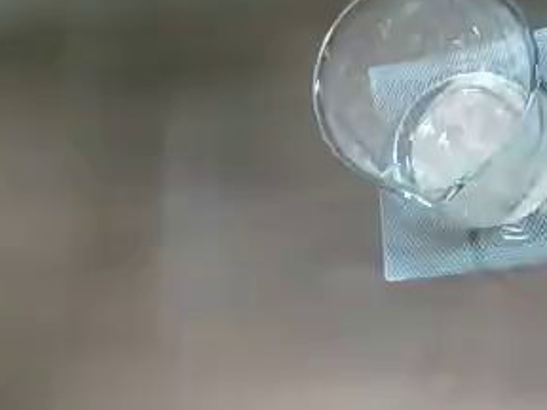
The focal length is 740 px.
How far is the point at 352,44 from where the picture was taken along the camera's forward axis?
31.4 cm

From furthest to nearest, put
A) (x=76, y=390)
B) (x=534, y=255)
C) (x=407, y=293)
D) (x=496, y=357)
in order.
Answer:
(x=76, y=390)
(x=407, y=293)
(x=496, y=357)
(x=534, y=255)

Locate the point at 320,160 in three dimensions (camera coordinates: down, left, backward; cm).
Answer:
(-3.4, -3.8, -58.2)

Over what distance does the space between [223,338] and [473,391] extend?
0.205 meters

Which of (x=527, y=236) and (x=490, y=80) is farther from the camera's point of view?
(x=527, y=236)

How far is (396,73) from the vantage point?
1.013 ft

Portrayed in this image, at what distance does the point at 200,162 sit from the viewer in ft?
2.062

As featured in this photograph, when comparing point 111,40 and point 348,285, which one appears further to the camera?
point 111,40

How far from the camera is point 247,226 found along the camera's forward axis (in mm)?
599

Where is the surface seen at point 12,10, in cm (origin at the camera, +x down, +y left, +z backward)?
(-18.0, 24.1, -74.9)

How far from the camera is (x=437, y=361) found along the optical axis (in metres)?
0.513

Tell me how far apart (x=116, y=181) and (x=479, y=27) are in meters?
0.428

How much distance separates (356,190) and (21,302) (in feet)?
1.074

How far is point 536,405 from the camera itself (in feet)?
1.564

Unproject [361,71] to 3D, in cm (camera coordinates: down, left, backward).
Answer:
(-5.6, -3.8, -31.2)

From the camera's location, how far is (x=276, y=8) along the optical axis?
623 millimetres

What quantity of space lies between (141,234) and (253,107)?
14.4cm

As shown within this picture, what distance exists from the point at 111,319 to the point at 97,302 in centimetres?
2.0

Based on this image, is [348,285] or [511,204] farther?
[348,285]

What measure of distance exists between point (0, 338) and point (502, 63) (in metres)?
0.550

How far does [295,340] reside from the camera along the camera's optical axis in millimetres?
564

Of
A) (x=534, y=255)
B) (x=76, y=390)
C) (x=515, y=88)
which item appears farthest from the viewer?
(x=76, y=390)

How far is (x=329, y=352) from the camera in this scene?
550mm
